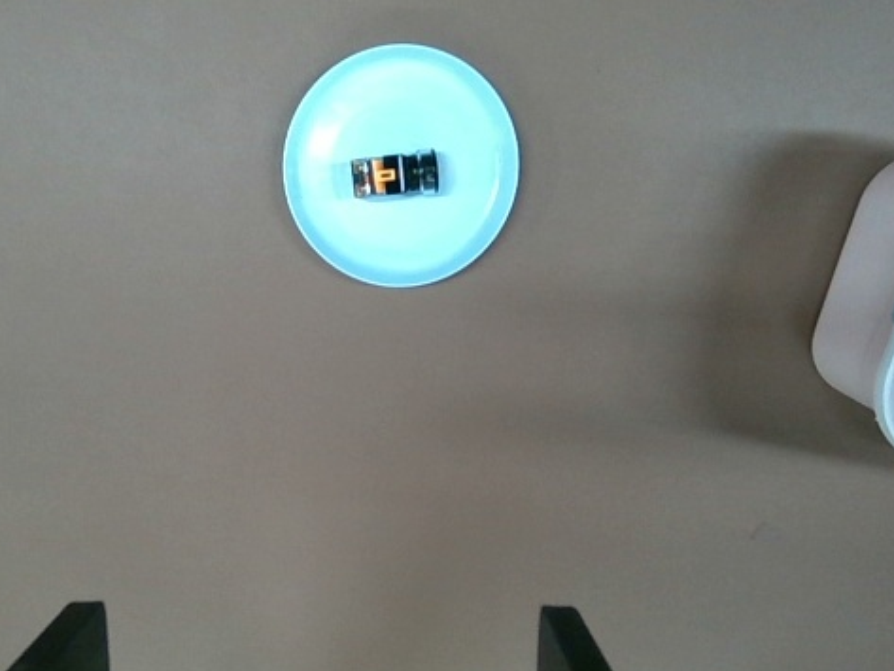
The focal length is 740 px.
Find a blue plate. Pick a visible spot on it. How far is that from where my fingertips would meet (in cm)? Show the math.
Where the fingertips would meet: at (322, 646), depth ≈ 16.4 cm
Blue plate: at (386, 101), depth ≈ 57.6 cm
Ahead = object depth - fingertip depth = 57.6 - 16.4 = 41.2 cm
Right of the fingertips ≈ 2.4 cm
Down from the fingertips ≈ -27.3 cm
Straight-line distance = √(ahead² + right² + down²) = √(41.2² + 2.4² + (-27.3)²) = 49.5 cm
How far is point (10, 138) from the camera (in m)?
0.601
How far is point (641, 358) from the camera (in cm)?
62.1
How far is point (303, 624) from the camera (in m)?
0.694
